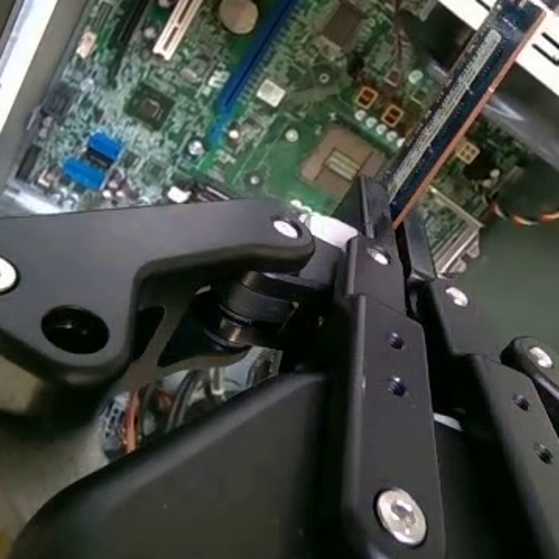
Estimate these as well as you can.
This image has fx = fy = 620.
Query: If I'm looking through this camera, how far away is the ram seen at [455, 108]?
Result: 5.4in from the camera.
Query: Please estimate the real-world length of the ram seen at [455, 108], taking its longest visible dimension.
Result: It measures roughly 2.1in.
